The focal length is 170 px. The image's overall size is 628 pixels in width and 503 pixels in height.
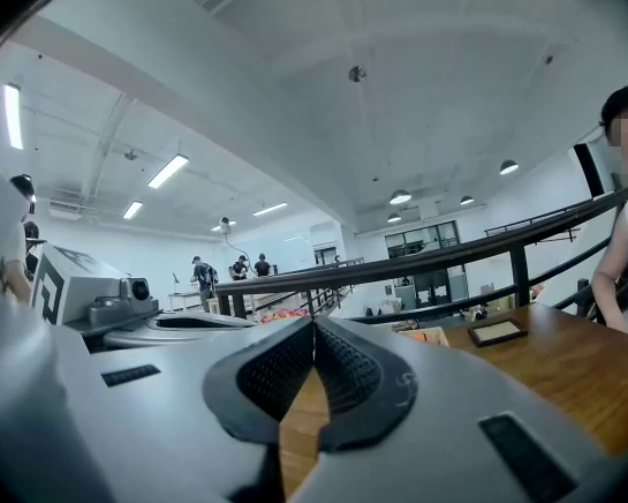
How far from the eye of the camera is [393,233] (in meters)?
6.090

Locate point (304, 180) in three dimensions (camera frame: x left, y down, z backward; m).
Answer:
(0.149, -1.131, -2.640)

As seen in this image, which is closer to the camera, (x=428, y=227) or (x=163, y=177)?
(x=163, y=177)

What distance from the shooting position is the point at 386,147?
336.1 cm

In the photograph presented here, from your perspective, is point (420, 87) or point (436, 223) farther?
point (436, 223)

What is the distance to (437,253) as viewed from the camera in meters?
0.578

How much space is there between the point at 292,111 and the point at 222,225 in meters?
2.313

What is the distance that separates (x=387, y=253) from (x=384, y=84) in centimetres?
517.8

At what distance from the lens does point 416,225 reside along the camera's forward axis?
584.7cm

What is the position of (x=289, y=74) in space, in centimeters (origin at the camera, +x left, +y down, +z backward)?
(32.7, -230.3, -161.8)

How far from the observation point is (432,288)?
222.46 inches

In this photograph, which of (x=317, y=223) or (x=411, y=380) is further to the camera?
(x=317, y=223)

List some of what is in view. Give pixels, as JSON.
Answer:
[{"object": "holder", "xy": [421, 336]}]

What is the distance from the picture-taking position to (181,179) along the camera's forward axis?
11.336ft

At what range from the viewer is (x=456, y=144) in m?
3.194

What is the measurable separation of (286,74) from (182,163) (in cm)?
209.3

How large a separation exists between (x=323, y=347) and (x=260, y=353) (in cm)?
4.3

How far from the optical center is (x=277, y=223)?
19.806 ft
